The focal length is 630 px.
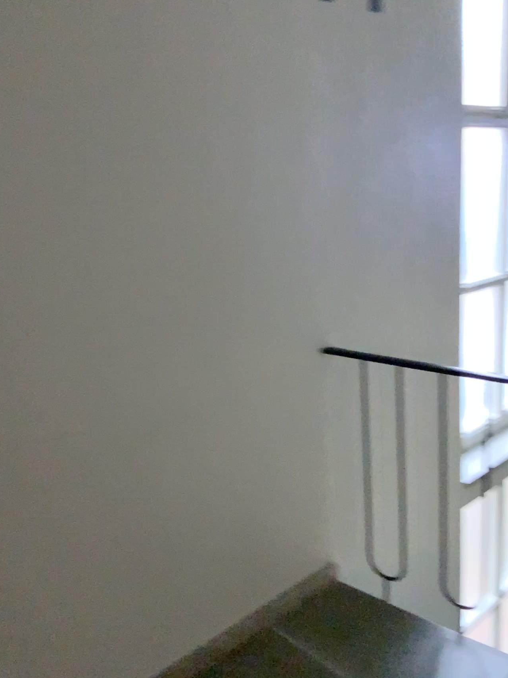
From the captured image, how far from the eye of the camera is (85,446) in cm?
168

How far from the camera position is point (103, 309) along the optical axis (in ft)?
5.46

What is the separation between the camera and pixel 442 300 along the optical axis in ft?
9.14

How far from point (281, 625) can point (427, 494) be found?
40.8 inches

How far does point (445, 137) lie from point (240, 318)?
131 centimetres

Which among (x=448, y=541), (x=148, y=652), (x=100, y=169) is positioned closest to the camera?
(x=100, y=169)

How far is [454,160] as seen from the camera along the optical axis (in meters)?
2.68

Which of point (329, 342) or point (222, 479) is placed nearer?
point (222, 479)

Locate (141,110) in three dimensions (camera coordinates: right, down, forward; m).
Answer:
(-0.30, -0.60, 1.66)

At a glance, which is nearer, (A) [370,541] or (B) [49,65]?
(B) [49,65]

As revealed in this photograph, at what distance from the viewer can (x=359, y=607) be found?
2.24 m

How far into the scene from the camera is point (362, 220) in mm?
2329

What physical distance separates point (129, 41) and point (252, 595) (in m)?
1.78

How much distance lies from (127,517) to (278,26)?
1.54 metres

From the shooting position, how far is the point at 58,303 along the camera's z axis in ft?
5.17

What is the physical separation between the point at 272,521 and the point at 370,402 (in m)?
0.64

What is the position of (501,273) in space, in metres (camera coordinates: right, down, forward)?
(1.40, -0.37, 3.53)

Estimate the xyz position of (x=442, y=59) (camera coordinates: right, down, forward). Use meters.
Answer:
(0.76, -1.13, 2.52)

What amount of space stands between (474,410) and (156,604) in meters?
2.37

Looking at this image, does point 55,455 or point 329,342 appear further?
point 329,342

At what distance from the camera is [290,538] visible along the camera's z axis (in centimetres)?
230

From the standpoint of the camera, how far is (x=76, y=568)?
171cm

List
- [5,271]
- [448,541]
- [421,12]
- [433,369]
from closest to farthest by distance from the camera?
[5,271] < [421,12] < [433,369] < [448,541]
